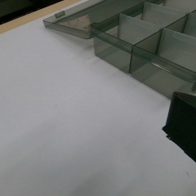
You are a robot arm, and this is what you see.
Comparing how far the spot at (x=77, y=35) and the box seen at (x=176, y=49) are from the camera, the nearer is the box seen at (x=176, y=49).
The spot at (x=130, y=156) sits 6 inches from the camera.
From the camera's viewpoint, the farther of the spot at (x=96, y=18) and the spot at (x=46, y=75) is the spot at (x=96, y=18).
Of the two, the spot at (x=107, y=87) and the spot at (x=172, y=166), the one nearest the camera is the spot at (x=172, y=166).
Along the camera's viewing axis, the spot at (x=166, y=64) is 7 inches out.
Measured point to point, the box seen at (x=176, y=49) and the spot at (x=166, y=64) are 2 inches apart.
